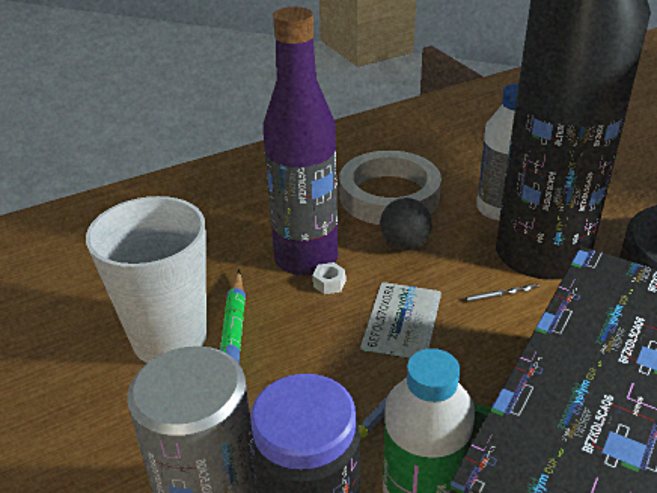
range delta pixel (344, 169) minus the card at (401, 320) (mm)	146
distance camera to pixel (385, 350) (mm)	611
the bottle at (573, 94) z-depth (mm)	566
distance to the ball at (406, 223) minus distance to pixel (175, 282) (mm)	133
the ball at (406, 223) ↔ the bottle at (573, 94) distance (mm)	188
